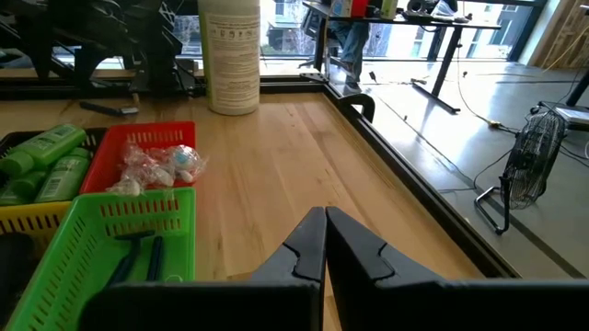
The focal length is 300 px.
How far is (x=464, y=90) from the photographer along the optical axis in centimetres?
346.2

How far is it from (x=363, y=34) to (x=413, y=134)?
42.21 inches

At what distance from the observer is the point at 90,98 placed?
1.929 feet

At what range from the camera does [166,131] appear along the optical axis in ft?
1.40

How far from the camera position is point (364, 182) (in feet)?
1.47

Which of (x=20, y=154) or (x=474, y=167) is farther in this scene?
(x=474, y=167)

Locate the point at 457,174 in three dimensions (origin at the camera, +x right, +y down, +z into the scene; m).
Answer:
(1.075, 0.059, 2.025)

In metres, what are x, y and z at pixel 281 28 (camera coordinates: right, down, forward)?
(-0.220, -1.534, 3.322)

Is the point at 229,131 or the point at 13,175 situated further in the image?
the point at 229,131

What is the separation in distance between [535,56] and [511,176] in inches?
154.76

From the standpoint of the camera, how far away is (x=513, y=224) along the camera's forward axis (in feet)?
5.35

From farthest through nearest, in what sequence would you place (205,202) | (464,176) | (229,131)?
(464,176) → (229,131) → (205,202)

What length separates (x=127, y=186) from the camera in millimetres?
261

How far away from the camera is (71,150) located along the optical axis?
35.5 centimetres

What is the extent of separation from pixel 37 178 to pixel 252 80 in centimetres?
36.4

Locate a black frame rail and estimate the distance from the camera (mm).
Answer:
[415, 185], 431 mm

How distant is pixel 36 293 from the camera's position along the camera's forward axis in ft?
0.69

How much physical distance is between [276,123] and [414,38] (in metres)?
3.69
